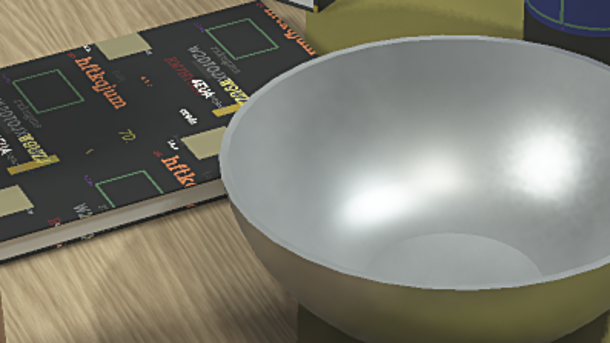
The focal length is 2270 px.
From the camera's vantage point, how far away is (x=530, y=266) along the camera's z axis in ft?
2.74

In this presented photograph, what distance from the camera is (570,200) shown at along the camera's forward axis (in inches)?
33.42

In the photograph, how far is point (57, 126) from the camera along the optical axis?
912mm

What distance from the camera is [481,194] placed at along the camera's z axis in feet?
2.83

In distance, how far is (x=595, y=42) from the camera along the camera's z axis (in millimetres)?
906

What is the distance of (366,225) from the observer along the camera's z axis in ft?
2.80

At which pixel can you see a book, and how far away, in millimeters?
(122, 125), 912 millimeters

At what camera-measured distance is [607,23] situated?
90.1 centimetres

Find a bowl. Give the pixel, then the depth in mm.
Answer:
(457, 189), 866 mm

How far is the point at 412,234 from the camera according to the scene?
85.4 cm
